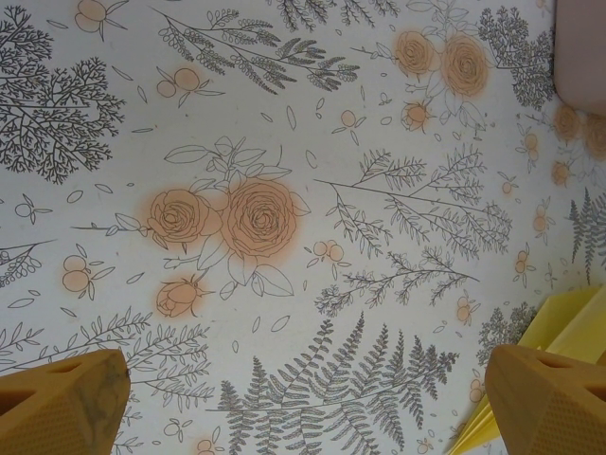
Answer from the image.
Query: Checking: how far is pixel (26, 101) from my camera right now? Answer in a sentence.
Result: That's 15.8 centimetres.
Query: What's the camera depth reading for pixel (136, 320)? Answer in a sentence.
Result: It's 17.6 centimetres away.
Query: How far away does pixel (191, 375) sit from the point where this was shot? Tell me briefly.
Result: 18.6 centimetres from the camera.
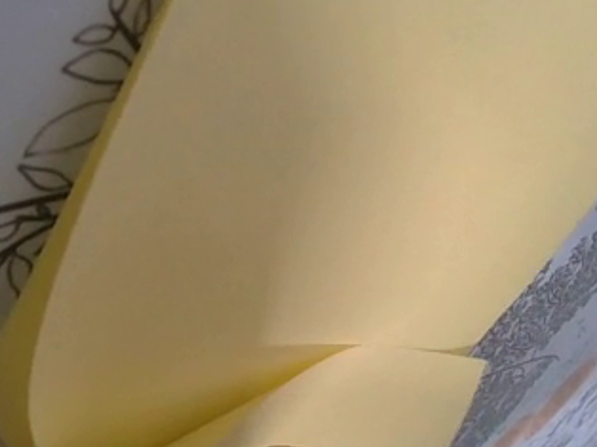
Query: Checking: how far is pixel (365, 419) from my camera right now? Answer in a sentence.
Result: That's 12.3 centimetres.
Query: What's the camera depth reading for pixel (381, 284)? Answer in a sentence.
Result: It's 9.8 centimetres away.
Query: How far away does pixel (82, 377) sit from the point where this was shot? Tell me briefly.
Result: 6.5 centimetres from the camera.
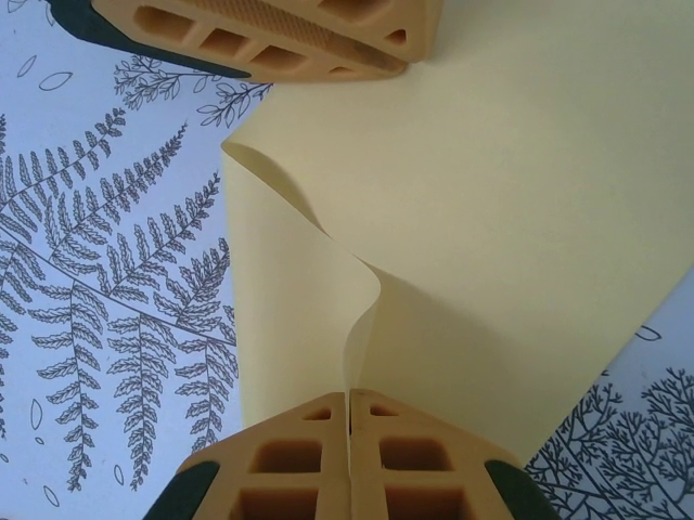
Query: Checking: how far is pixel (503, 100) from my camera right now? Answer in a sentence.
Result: That's 9.4 centimetres.
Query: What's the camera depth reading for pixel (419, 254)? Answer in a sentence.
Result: It's 9.6 centimetres away.
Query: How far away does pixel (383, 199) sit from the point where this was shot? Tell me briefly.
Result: 9.9 centimetres from the camera.
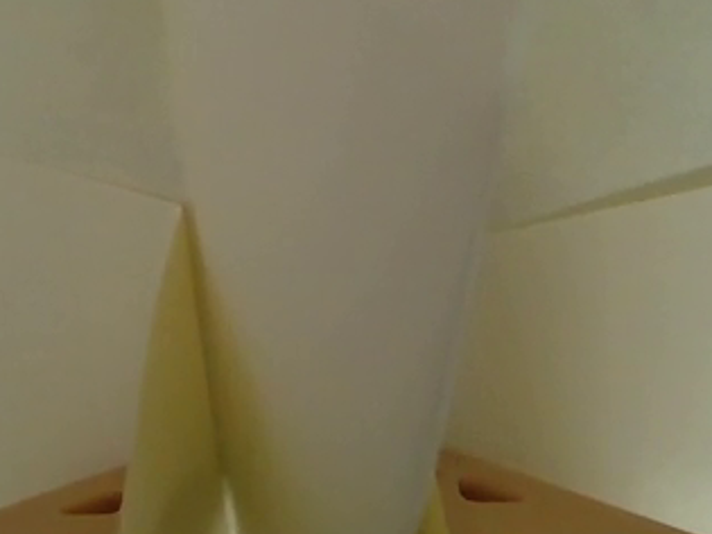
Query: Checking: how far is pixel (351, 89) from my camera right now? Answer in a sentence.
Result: That's 8.1 centimetres.
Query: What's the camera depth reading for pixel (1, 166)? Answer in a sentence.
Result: It's 8.2 centimetres away.
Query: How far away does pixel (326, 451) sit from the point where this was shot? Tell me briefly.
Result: 9.0 centimetres from the camera.
